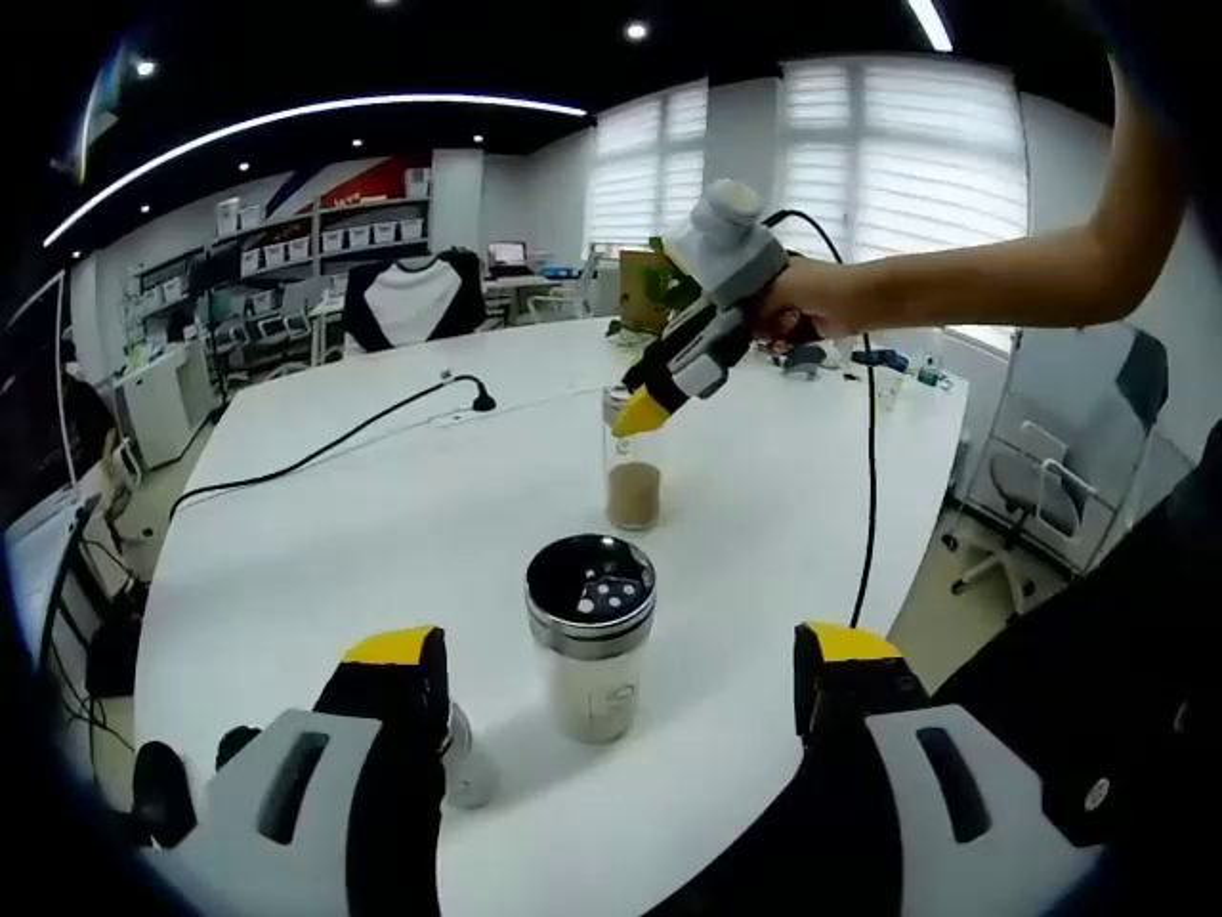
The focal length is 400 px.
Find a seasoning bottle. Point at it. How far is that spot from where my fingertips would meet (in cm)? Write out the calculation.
Where the fingertips would meet: pixel (616, 609), depth ≈ 12.4 cm
Seasoning bottle: pixel (631, 457), depth ≈ 33.7 cm
Forward = object depth - fingertip depth = 33.7 - 12.4 = 21.3 cm
Right of the fingertips ≈ 0.8 cm
Down from the fingertips ≈ -4.8 cm
Distance = sqrt(forward^2 + right^2 + down^2) = sqrt(21.3^2 + 0.8^2 + (-4.8)^2) = 21.8 cm
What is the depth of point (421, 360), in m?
0.852
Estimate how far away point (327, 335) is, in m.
2.991
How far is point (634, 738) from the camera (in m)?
0.194
